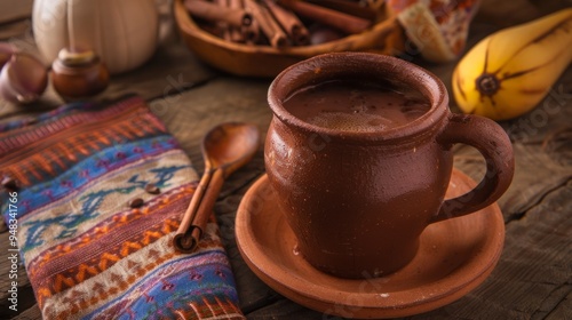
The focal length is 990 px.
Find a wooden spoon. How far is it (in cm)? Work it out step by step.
Position in the image: (216, 170)
Edge pixels: (179, 250), (241, 124)
Apparent size = sqrt((241 - 179)^2 + (250 - 124)^2) = 140 px
Real size ≈ 8.7 cm
Distance = focal length * real size / apparent size = 990 * 8.7 / 140 = 61.5 cm
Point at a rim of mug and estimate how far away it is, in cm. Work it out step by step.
Position in the image: (371, 61)
Edge pixels: (270, 86), (446, 100)
Apparent size = sqrt((446 - 270)^2 + (100 - 86)^2) = 177 px
Real size ≈ 8.6 cm
Distance = focal length * real size / apparent size = 990 * 8.6 / 177 = 48.1 cm
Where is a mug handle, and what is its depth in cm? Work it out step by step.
Position in the image: (492, 156)
Edge pixels: (474, 212), (482, 117)
Apparent size = sqrt((482 - 474)^2 + (212 - 117)^2) = 95 px
Real size ≈ 4.5 cm
Distance = focal length * real size / apparent size = 990 * 4.5 / 95 = 46.9 cm
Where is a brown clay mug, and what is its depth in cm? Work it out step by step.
Position in the image: (374, 167)
Edge pixels: (269, 176), (511, 158)
Apparent size = sqrt((511 - 269)^2 + (176 - 158)^2) = 243 px
Real size ≈ 11.6 cm
Distance = focal length * real size / apparent size = 990 * 11.6 / 243 = 47.3 cm
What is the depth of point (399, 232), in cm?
48.2
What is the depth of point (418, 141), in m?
0.461
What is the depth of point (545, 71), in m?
0.650
